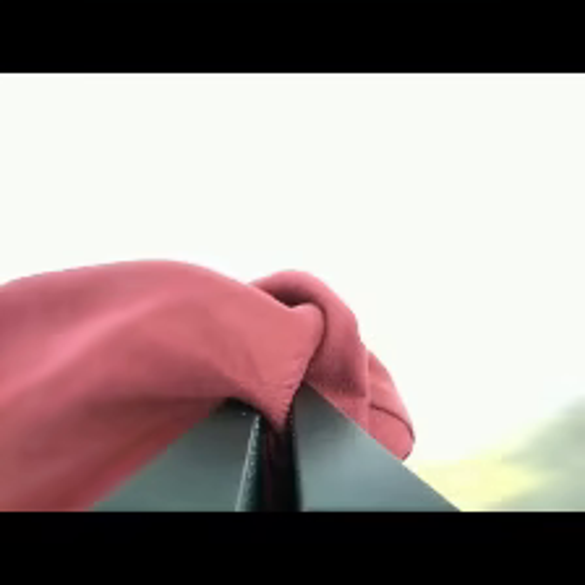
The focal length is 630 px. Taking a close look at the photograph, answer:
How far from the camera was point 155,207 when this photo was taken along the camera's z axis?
0.56 m

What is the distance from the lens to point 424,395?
0.53m

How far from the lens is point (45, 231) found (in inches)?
21.42

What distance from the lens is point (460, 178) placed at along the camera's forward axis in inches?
23.41

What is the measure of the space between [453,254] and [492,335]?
8.2cm

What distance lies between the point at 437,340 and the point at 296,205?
0.572ft

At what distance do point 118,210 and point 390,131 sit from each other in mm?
266

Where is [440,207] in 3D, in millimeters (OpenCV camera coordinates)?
(156, -89, 585)

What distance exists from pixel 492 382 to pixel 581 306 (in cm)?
11.9

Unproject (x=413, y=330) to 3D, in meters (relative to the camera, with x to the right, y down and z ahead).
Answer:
(0.123, 0.025, 0.549)

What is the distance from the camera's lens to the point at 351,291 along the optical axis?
555 millimetres

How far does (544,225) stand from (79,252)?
1.400 ft

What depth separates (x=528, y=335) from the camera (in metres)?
0.56

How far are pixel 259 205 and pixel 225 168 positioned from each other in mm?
52

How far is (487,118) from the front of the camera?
61.5 cm

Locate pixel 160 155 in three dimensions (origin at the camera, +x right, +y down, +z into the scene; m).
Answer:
(-0.104, -0.137, 0.582)

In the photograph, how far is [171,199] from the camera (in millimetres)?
566

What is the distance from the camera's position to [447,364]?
1.773 ft
